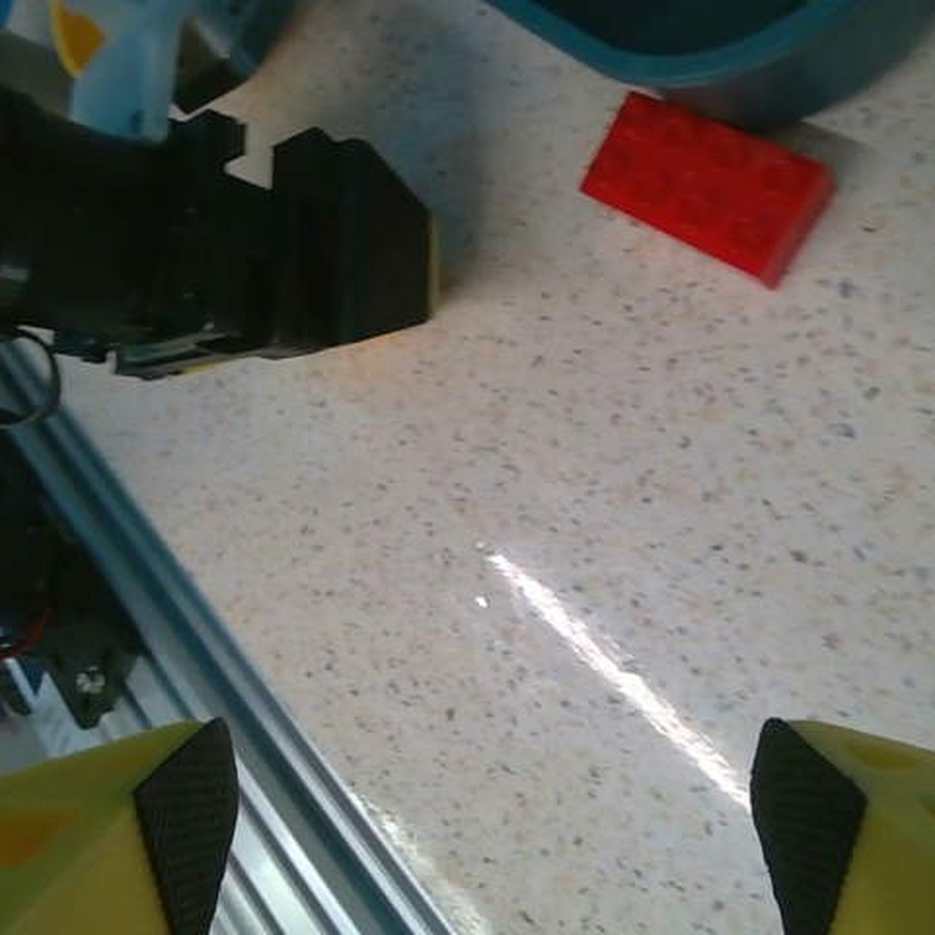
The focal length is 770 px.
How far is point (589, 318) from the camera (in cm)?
24.9
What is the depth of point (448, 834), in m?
0.281
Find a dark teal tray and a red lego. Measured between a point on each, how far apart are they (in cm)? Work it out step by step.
Dark teal tray: at (748, 63), depth: about 15.6 cm
Red lego: at (715, 186), depth: about 20.6 cm
Offset in the image plane: about 1.1 cm
Depth offset = 20.6 - 15.6 = 5.0 cm
Distance = sqrt(offset in the image plane^2 + depth offset^2) = sqrt(1.1^2 + 5.0^2) = 5.1 cm
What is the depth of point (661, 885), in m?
0.236
